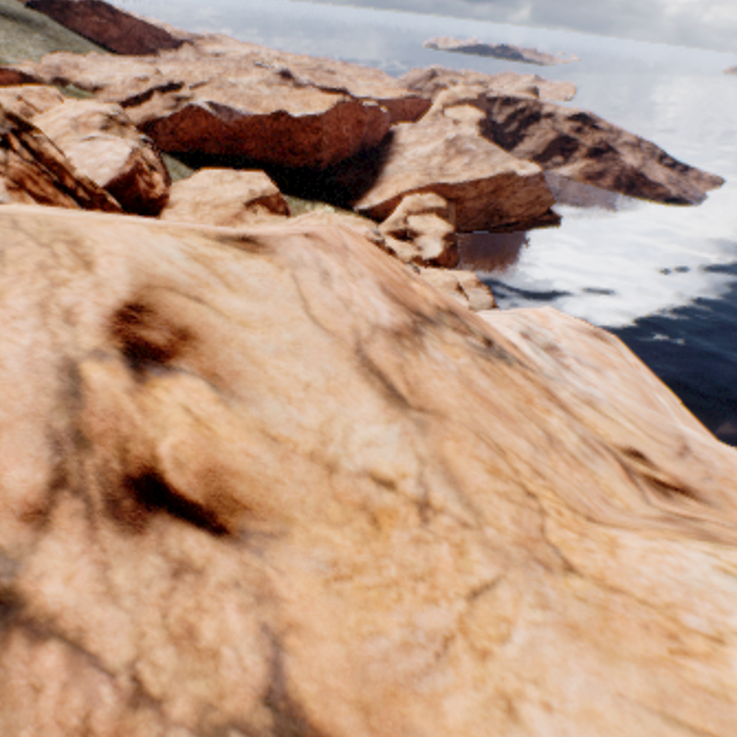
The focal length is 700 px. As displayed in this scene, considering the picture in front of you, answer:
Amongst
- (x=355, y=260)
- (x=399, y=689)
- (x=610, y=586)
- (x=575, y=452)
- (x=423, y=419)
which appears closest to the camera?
(x=399, y=689)

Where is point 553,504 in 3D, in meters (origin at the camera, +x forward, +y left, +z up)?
(6.89, -1.62, -1.22)

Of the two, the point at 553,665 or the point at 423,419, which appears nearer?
the point at 553,665

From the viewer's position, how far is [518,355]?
11.5 m

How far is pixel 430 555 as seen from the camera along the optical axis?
539cm

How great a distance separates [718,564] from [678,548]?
318mm

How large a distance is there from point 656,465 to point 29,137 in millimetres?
44185

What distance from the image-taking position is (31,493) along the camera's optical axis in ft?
13.4

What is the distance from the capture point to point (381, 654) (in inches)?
171

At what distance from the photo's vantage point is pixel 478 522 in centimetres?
605

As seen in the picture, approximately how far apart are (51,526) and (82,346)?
5.60 feet

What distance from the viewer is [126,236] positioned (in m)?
6.64

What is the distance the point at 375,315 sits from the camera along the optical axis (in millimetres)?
8022

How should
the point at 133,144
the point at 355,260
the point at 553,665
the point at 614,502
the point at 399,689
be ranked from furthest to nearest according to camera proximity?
the point at 133,144, the point at 355,260, the point at 614,502, the point at 553,665, the point at 399,689

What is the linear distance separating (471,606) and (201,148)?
76729mm

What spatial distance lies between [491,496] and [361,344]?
1956mm

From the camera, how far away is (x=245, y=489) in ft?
16.4

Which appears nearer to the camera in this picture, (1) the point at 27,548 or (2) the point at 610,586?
(1) the point at 27,548

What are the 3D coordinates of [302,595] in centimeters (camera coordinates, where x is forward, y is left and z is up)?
(445, 44, -140)

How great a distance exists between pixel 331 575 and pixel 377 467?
53.6 inches

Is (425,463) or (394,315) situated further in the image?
(394,315)

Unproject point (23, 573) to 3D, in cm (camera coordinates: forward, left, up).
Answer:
(362, 187, -110)

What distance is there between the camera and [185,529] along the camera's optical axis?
4465 millimetres
